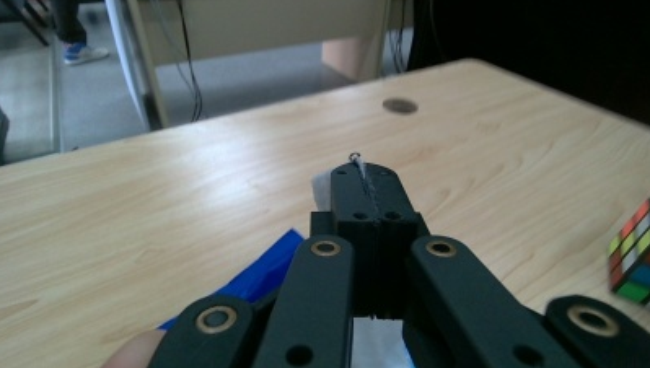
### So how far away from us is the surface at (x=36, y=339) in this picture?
21.8 centimeters.

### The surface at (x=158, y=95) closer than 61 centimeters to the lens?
No.

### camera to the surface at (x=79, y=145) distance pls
153.6 centimeters.

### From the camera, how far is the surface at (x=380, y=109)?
47.9 centimeters.

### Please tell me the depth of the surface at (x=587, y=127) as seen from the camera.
45.9 centimeters.

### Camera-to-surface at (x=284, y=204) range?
32.4 centimeters.

